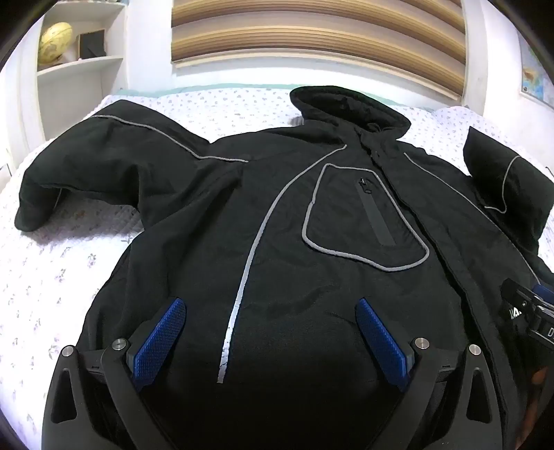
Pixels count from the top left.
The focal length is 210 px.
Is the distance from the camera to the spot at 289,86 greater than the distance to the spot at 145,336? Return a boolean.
True
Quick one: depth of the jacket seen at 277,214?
Roughly 6 inches.
